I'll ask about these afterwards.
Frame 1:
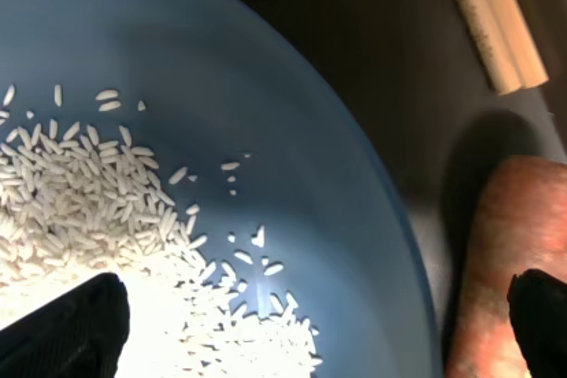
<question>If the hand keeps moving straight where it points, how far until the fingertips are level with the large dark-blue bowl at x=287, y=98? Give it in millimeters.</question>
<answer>21 mm</answer>
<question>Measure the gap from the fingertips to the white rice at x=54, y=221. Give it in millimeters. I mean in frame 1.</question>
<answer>85 mm</answer>
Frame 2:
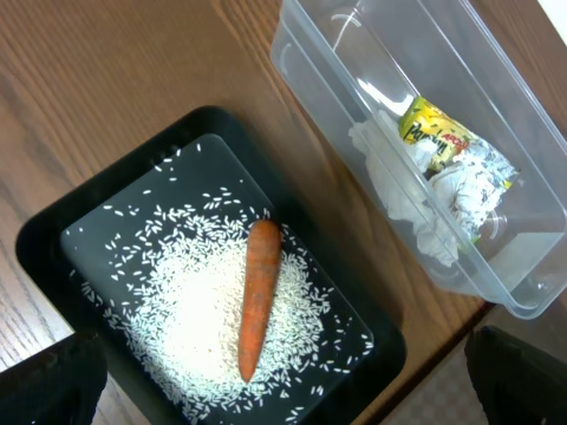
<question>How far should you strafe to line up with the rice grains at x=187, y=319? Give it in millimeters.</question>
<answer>Left: 78 mm</answer>
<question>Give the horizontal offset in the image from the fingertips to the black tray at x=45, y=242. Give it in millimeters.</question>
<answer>Left: 181 mm</answer>
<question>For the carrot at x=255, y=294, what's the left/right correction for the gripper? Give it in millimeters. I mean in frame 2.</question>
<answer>Left: 22 mm</answer>
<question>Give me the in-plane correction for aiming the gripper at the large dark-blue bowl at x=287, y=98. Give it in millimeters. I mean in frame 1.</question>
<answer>Left: 5 mm and up: 37 mm</answer>
